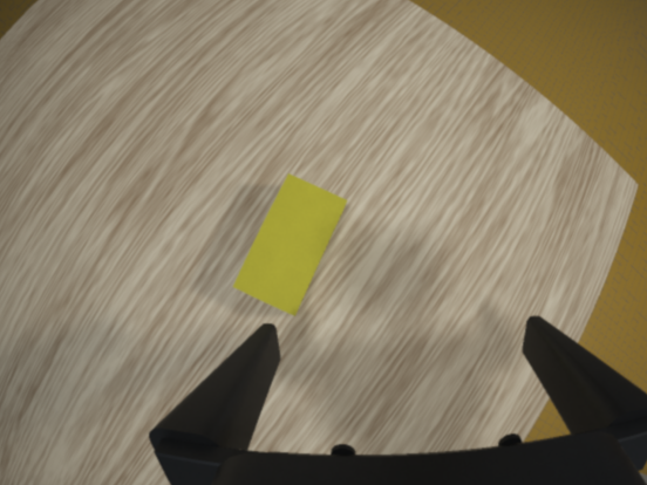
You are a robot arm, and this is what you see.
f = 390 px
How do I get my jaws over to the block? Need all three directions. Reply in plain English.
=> To touch the block, the robot must shift its gripper 5.2 centimetres left, 1.8 centimetres up and 6.1 centimetres forward.
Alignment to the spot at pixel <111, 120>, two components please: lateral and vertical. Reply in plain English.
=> Lining up the fingers on the spot at pixel <111, 120> means moving them 18.0 centimetres left and 9.0 centimetres up.
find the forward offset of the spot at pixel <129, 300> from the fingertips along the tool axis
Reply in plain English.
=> Along where the gripper points, the separation between its tips and the spot at pixel <129, 300> is 5.0 centimetres.
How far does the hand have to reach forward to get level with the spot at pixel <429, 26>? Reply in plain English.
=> Moving straight along its axis, the tool tip reaches the level of the spot at pixel <429, 26> after 17.1 centimetres.
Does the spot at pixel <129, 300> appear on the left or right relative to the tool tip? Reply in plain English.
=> To bring the tool in line with the spot at pixel <129, 300>, nudge it left.
